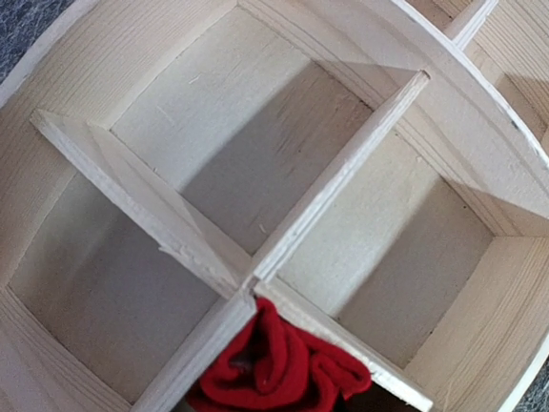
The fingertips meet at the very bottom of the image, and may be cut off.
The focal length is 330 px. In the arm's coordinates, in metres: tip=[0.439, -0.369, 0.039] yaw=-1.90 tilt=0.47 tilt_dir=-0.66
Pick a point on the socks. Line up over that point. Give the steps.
Socks: pixel (276, 372)
Spot straight below the gripper: (304, 401)
Error right in the picture ≈ -0.010 m
Error up in the picture ≈ 0.020 m
Picture right, in the arm's axes = (cos(yaw), sin(yaw)) = (cos(-1.90), sin(-1.90)) = (-0.323, -0.946)
Picture up, in the arm's axes = (-sin(yaw), cos(yaw)) = (0.946, -0.323)
Move = error right × picture right + error up × picture up = -0.010 × (-0.323, -0.946) + 0.020 × (0.946, -0.323) = (0.022, 0.003) m
New position = tip + move = (0.439, -0.369) + (0.022, 0.003) = (0.461, -0.366) m
Length of the move = √(0.022² + 0.003²) = 0.022 m
Lined up already (within 0.02 m)? 0.022 ≥ 0.02, so no
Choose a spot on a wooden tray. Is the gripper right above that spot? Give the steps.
Wooden tray: pixel (335, 173)
Spot straight below the gripper: (304, 401)
Error right in the picture ≈ 0.006 m
Error up in the picture ≈ 0.064 m
Picture right, in the arm's axes = (cos(yaw), sin(yaw)) = (cos(-1.90), sin(-1.90)) = (-0.323, -0.946)
Picture up, in the arm's axes = (-sin(yaw), cos(yaw)) = (0.946, -0.323)
Move = error right × picture right + error up × picture up = 0.006 × (-0.323, -0.946) + 0.064 × (0.946, -0.323) = (0.059, -0.026) m
New position = tip + move = (0.439, -0.369) + (0.059, -0.026) = (0.498, -0.395) m
Length of the move = √(0.059² + (-0.026)²) = 0.064 m
Lined up (within 0.02 m)? 0.064 ≥ 0.02, so no
